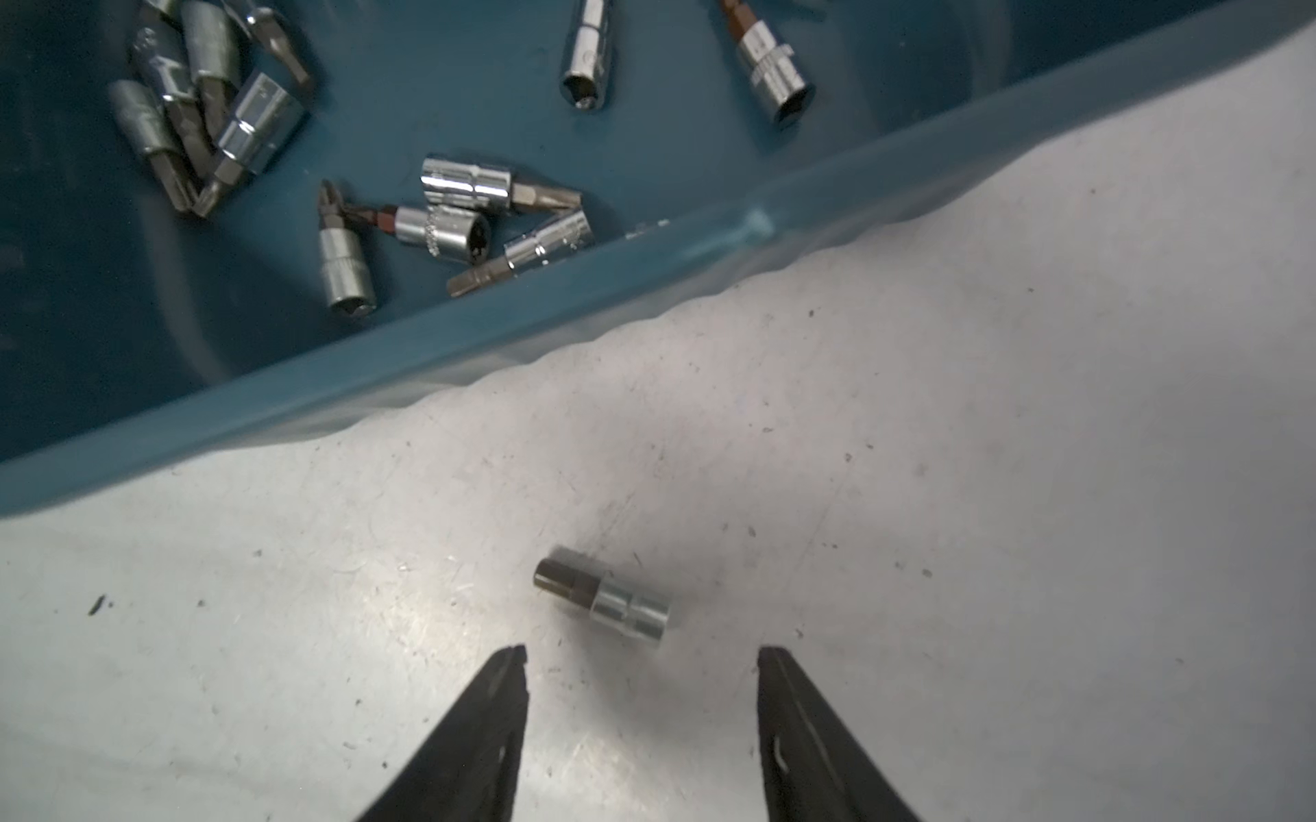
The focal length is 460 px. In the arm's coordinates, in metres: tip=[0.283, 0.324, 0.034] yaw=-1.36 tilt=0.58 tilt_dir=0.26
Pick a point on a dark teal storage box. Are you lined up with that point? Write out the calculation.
Dark teal storage box: at (175, 346)
Spot straight below the gripper: (649, 640)
Gap right in the picture: about -0.120 m
Gap up in the picture: about 0.068 m
Picture right, in the arm's axes = (cos(yaw), sin(yaw)) = (cos(-1.36), sin(-1.36)) = (0.209, -0.978)
Picture up, in the arm's axes = (-sin(yaw), cos(yaw)) = (0.978, 0.209)
Move = gap right * picture right + gap up * picture up = -0.120 * (0.209, -0.978) + 0.068 * (0.978, 0.209) = (0.041, 0.132) m
New position = tip + move = (0.283, 0.324) + (0.041, 0.132) = (0.324, 0.456) m
Length of the move = sqrt(0.041^2 + 0.132^2) = 0.138 m
Lined up (within 0.02 m)? 0.138 >= 0.02, so no
